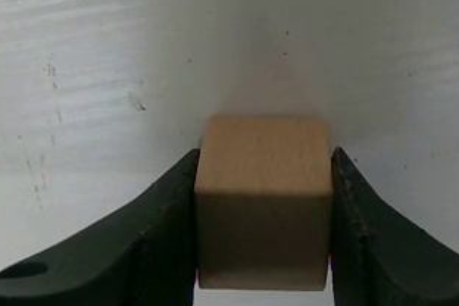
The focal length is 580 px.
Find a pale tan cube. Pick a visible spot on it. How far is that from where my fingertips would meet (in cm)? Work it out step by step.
Where the fingertips would meet: at (264, 158), depth ≈ 14.9 cm
Pale tan cube: at (264, 199), depth ≈ 12.2 cm
Forward = object depth − fingertip depth = 12.2 − 14.9 = -2.7 cm
Right of the fingertips ≈ 0.1 cm
Down from the fingertips ≈ 0.6 cm
Distance = √(forward² + right² + down²) = √((-2.7)² + 0.1² + 0.6²) = 2.8 cm
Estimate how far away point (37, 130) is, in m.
0.143
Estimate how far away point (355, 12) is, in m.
0.134
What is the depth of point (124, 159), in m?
0.149
